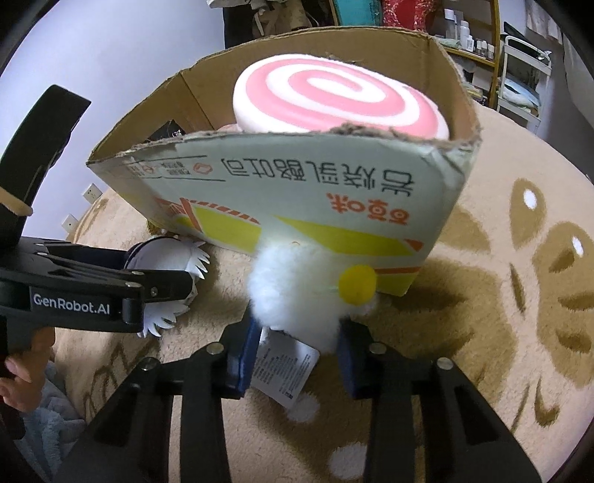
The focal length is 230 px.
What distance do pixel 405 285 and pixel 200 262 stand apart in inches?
5.23

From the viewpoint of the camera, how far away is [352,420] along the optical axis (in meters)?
0.099

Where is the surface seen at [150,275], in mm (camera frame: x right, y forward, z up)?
(-78, 105, -15)

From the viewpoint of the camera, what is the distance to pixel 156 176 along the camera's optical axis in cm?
9.3

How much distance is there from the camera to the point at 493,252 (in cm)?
11.9

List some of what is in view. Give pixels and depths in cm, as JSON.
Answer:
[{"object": "white fluffy toy", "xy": [297, 294], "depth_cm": 9.3}, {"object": "paper tag", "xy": [282, 368], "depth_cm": 11.9}, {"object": "yellow pompom", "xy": [358, 284], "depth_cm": 8.8}]

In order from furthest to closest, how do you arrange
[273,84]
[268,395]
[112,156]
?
1. [268,395]
2. [112,156]
3. [273,84]

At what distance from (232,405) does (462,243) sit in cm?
18.9

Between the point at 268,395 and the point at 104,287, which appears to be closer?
the point at 104,287

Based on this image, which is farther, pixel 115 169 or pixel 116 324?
pixel 115 169

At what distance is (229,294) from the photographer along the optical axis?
15.5cm

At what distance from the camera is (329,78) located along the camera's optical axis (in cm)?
6.1

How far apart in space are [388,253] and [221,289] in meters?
0.120

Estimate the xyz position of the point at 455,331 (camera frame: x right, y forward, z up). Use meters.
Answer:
(0.095, 0.106, -0.051)

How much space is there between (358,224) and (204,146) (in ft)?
0.182

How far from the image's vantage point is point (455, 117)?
5.3 cm

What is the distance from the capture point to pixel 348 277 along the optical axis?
9.0 cm

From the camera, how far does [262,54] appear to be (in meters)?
0.142
